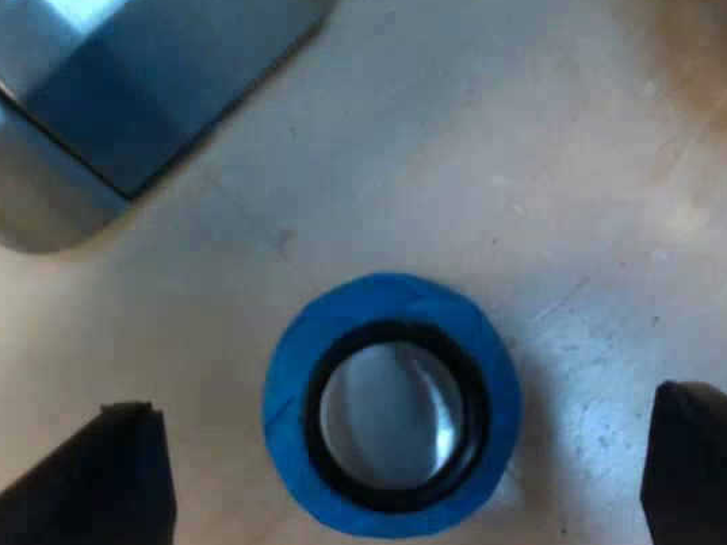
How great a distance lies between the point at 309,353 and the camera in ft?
0.506

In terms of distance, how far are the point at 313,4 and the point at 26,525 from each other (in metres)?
0.109

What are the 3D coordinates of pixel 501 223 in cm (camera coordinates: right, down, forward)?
(2.9, -1.0, 17.3)

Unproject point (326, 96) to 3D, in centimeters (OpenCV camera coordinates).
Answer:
(-0.8, -3.8, 17.7)

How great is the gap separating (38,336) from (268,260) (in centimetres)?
5.0

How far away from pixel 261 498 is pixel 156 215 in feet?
0.206

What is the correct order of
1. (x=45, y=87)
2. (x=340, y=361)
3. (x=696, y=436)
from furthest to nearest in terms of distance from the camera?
(x=340, y=361) → (x=45, y=87) → (x=696, y=436)

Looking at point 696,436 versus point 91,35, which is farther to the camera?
point 91,35

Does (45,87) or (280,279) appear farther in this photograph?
(280,279)

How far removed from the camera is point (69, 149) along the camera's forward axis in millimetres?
138

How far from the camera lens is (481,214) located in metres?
0.173

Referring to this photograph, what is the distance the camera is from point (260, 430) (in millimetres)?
169

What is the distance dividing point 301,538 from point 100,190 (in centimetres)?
7.9

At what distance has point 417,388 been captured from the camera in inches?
6.10

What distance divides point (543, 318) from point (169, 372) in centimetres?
7.8

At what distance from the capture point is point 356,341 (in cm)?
15.4

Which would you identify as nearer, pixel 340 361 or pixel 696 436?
pixel 696 436

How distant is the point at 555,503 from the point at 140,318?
94mm

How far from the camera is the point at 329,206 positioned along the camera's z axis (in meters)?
0.174

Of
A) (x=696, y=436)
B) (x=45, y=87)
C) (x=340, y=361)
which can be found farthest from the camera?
(x=340, y=361)

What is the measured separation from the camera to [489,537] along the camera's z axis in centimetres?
16.6

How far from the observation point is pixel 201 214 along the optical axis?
0.175m

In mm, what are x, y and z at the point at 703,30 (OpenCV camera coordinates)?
(73, -52, 176)
